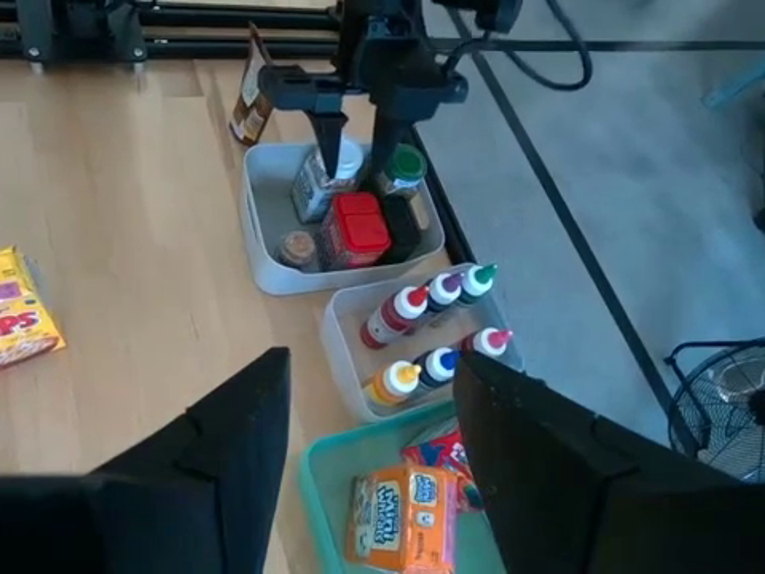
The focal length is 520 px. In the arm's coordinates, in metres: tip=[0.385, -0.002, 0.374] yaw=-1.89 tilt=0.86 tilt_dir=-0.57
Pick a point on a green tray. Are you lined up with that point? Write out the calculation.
Green tray: at (356, 455)
Spot straight below the gripper: (215, 501)
Offset right in the image: about 0.127 m
Offset up in the image: about 0.044 m
Image right, in the arm's axes = (cos(yaw), sin(yaw)) = (cos(-1.89), sin(-1.89)) = (-0.314, -0.949)
Image up, in the arm's axes = (-sin(yaw), cos(yaw)) = (0.949, -0.314)
Move = offset right * image right + offset up * image up = 0.127 * (-0.314, -0.949) + 0.044 * (0.949, -0.314) = (0.002, -0.134) m
Target = tip + move = (0.385, -0.002) + (0.002, -0.134) = (0.387, -0.136) m
Length of the move = sqrt(0.002^2 + (-0.134)^2) = 0.134 m
Lined up (within 0.02 m)? 0.134 >= 0.02, so no
